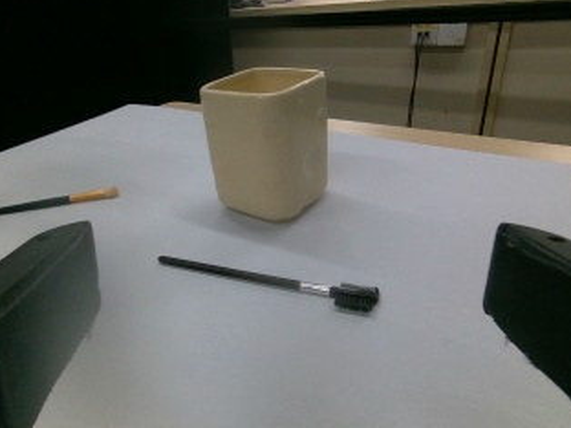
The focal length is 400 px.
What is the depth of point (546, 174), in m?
0.357
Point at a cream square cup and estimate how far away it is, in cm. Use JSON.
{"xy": [264, 103], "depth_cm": 27.8}
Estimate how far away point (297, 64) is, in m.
1.650
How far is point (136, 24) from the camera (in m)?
1.111
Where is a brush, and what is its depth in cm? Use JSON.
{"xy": [355, 297], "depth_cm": 24.5}
